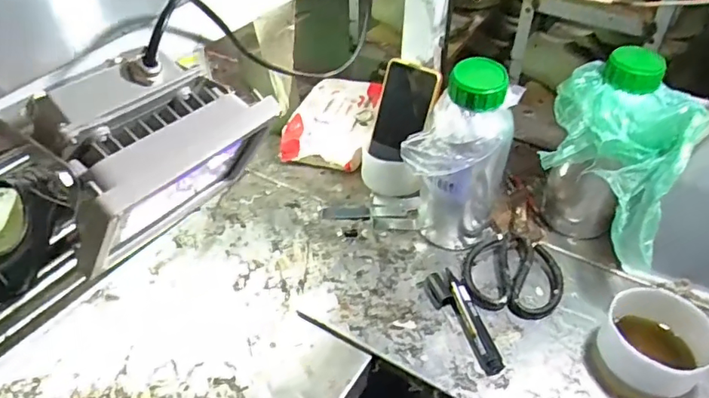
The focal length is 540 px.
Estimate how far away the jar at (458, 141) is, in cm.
56.5
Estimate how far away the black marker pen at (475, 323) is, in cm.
55.0
